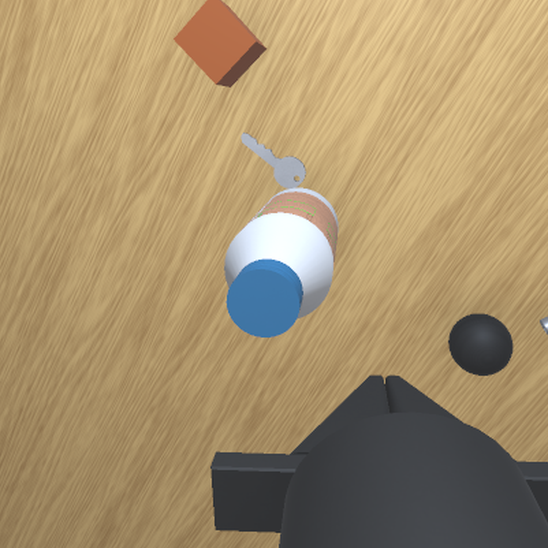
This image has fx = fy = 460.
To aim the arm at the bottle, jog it 0.040 m to the left and 0.034 m up.
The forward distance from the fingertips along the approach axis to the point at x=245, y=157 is 0.154 m.
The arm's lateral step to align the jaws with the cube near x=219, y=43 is 0.082 m to the left.
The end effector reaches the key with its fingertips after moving 0.053 m to the left, 0.061 m up and 0.150 m forward.
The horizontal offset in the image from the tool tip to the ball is 0.072 m to the right.
